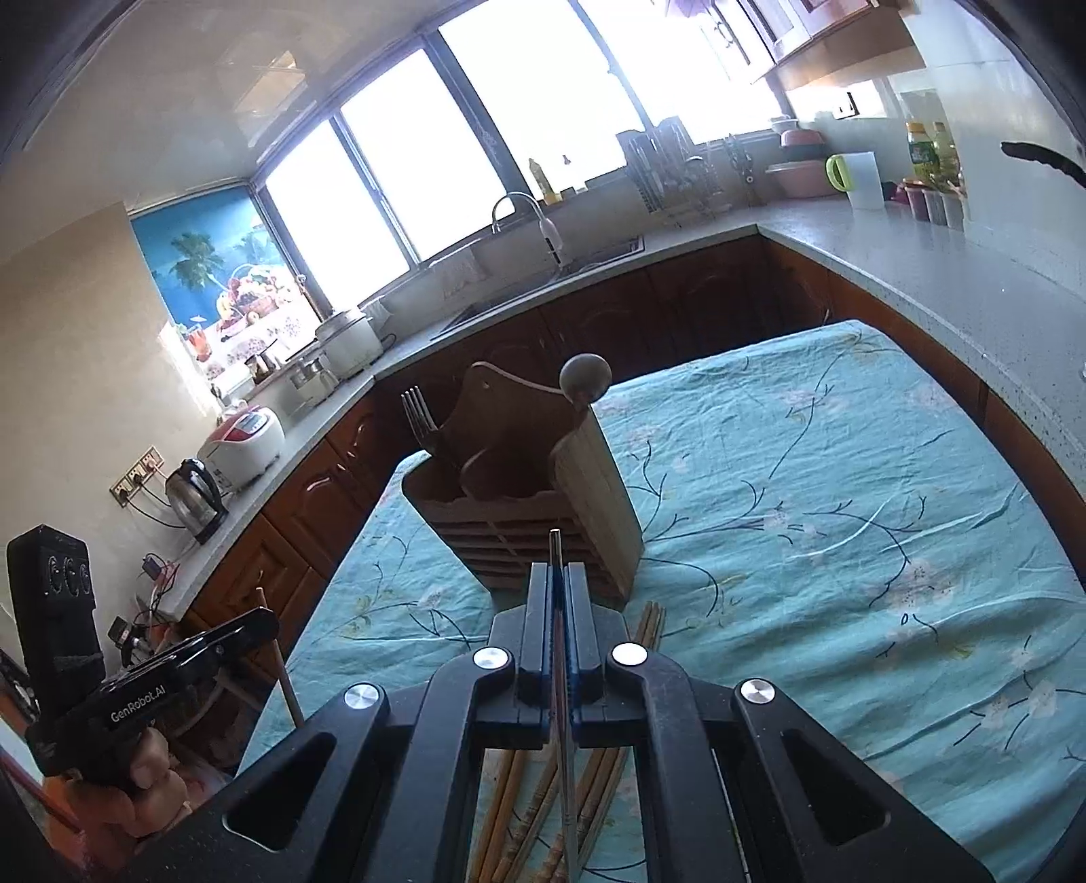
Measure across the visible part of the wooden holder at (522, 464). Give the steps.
Real span ≈ 19.0 cm
Edges: (439, 439), (639, 558)
Apparent span = sqrt((639 - 439)^2 + (558 - 439)^2) = 233 px
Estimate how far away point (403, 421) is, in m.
1.579
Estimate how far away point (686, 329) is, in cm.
116.4
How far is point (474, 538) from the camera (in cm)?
31.8
